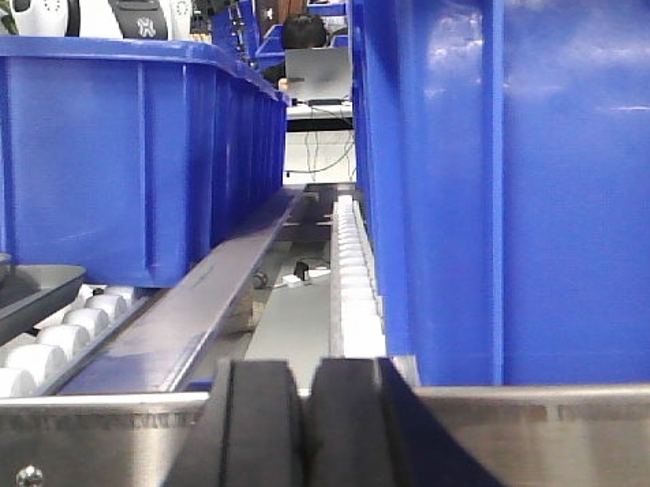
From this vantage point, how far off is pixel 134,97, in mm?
Its depth is about 457 mm.
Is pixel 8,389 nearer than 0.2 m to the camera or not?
No
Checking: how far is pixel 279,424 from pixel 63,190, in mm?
415 mm
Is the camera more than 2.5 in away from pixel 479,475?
Yes
